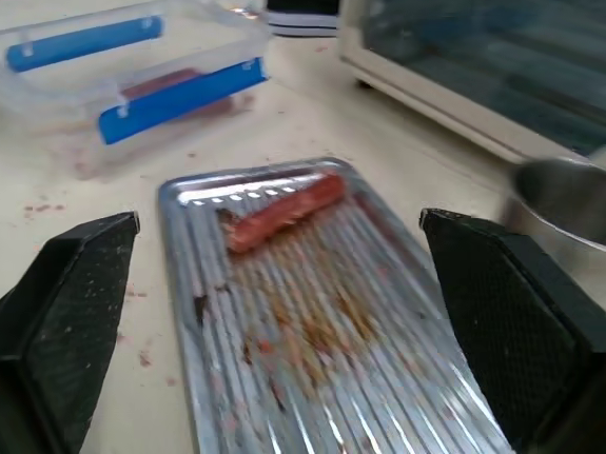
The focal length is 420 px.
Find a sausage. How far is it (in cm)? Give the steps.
Pixel: (285, 213)
Endpoints: (278, 200), (291, 223)
Size in pixels = √((291 − 278)² + (223 − 200)²) = 26 px
Physical size ≈ 1.6 cm
Depth = focal length × physical size / size in pixels = 420 × 1.6 / 26 = 25.8 cm
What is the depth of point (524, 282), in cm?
6.7
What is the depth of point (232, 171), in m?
0.297
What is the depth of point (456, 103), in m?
0.306
